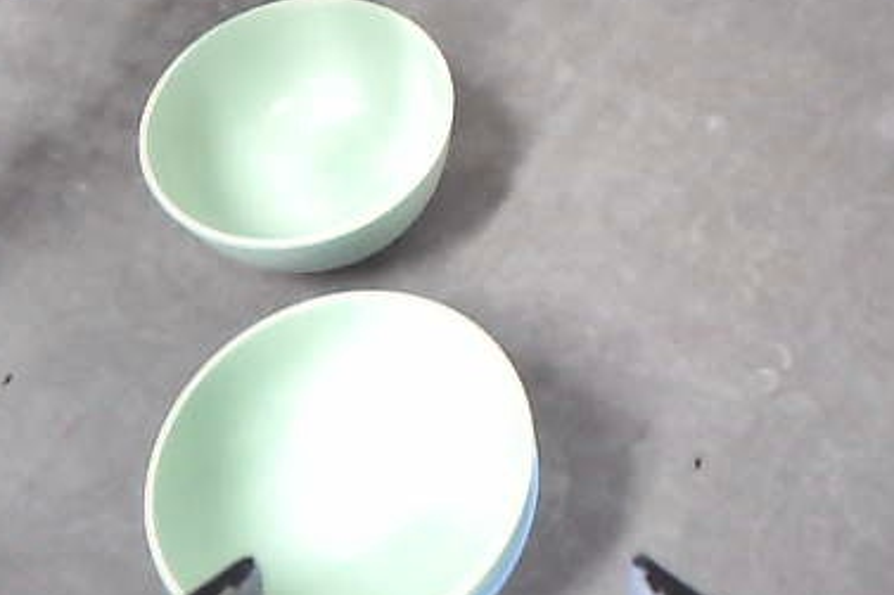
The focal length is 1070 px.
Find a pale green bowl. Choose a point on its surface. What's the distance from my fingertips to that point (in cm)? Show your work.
Where the fingertips would meet: pixel (444, 584), depth ~ 13.4 cm
Pale green bowl: pixel (292, 138), depth ~ 50.1 cm
Ahead = object depth - fingertip depth = 50.1 - 13.4 = 36.7 cm
Right of the fingertips ~ -7.2 cm
Down from the fingertips ~ -13.8 cm
Straight-line distance = sqrt(ahead**2 + right**2 + down**2) = sqrt(36.7**2 + (-7.2)**2 + (-13.8)**2) = 39.9 cm
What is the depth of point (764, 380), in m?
0.425
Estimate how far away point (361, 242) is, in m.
0.438
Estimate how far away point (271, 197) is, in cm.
49.2
